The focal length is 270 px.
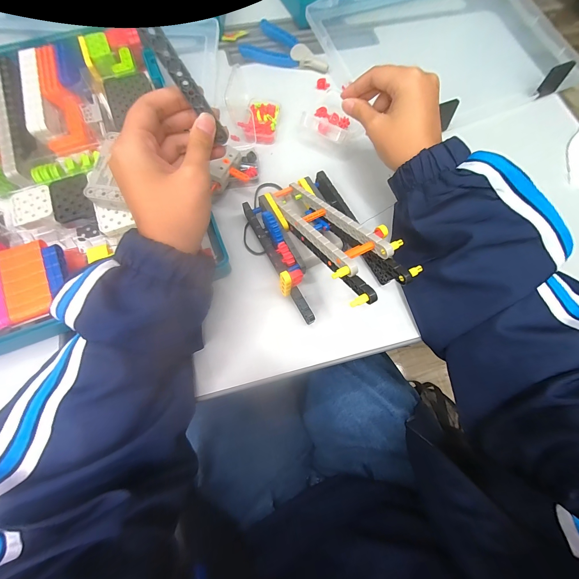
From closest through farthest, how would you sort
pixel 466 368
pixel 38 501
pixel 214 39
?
pixel 38 501, pixel 466 368, pixel 214 39

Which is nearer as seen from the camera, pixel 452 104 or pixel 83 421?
pixel 83 421

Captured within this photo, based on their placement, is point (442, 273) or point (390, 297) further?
point (390, 297)

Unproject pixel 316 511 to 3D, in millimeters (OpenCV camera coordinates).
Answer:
(32, 262, 321)

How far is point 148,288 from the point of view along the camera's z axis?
196 millimetres

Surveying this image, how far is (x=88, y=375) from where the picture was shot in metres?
0.196

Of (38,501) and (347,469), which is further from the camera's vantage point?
(347,469)

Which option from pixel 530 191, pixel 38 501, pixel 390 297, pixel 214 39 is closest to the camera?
pixel 38 501

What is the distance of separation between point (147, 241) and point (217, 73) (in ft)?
1.065

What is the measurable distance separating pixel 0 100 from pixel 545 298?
1.943 ft

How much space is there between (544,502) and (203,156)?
1.147 ft

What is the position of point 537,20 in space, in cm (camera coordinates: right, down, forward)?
(39.4, -42.7, 43.2)

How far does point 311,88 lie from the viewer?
0.398 m

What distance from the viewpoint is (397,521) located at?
0.813ft

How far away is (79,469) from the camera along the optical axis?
19.4 cm

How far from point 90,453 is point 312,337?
20.3 centimetres

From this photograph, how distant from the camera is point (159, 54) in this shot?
0.605ft

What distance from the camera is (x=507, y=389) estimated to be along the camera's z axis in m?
0.233

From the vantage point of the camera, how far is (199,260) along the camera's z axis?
217 mm

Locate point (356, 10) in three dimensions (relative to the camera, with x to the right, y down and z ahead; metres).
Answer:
(0.104, -0.434, 0.422)

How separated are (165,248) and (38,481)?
17.7 centimetres

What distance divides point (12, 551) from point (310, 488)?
29.2 centimetres

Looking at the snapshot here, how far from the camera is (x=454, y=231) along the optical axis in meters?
0.243
